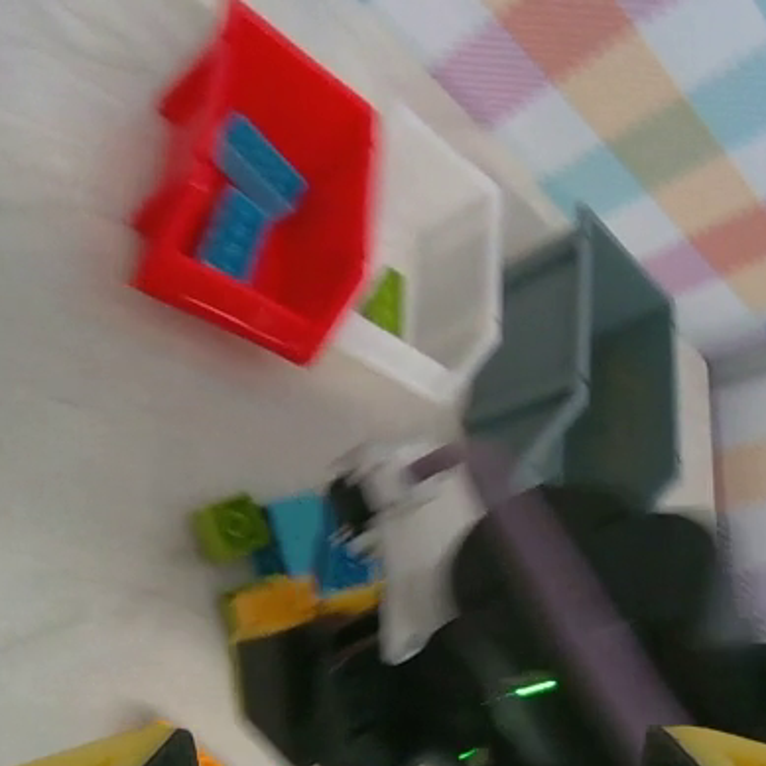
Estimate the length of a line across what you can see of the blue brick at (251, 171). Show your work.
Actual size ≈ 3.7 cm
Opposite edges: (237, 186), (275, 148)
Size in pixels = √((275 - 237)² + (186 - 148)²) = 54 px
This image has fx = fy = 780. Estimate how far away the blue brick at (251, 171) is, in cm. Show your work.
Depth = focal length × actual size / size in pixels = 780 × 3.7 / 54 = 53.4 cm
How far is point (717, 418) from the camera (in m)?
1.09
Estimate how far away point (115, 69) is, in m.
0.47
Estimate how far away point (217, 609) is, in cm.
43.2
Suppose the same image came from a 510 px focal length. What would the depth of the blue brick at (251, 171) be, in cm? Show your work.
Depth = focal length × actual size / size in pixels = 510 × 3.7 / 54 = 34.9 cm
